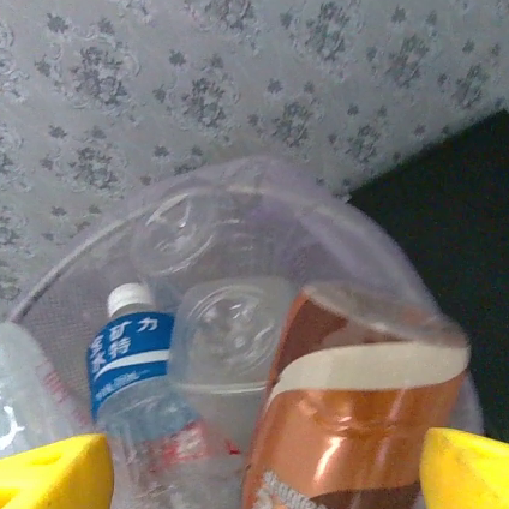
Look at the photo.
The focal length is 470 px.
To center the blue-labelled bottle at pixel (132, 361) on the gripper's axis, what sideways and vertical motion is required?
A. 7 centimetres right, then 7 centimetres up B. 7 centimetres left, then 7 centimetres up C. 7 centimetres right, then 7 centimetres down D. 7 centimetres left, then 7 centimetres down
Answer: D.
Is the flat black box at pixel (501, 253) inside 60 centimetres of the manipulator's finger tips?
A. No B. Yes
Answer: B.
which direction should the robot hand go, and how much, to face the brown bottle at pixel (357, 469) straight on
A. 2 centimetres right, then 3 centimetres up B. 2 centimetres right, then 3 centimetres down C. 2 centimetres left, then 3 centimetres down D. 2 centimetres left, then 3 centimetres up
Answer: B.
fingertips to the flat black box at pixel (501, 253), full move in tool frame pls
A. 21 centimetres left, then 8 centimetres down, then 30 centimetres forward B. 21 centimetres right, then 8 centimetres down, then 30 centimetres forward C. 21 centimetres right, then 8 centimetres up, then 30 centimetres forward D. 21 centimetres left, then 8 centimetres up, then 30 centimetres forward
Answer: B.
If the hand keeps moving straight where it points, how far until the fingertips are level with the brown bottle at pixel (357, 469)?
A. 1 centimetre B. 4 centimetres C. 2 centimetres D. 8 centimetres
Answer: C.
